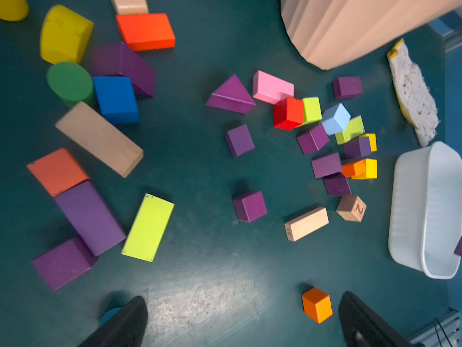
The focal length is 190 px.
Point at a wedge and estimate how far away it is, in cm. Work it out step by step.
Pixel: (230, 96)
Edge pixels: (219, 87), (240, 113)
Span in the image = sqrt((240 - 219)^2 + (113 - 87)^2) = 33 px
Physical span ≈ 4.2 cm
Distance = focal length * physical span / span in the image = 190 * 4.2 / 33 = 24.2 cm
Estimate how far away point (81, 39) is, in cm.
17.6
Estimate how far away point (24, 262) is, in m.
0.168
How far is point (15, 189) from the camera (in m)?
0.166
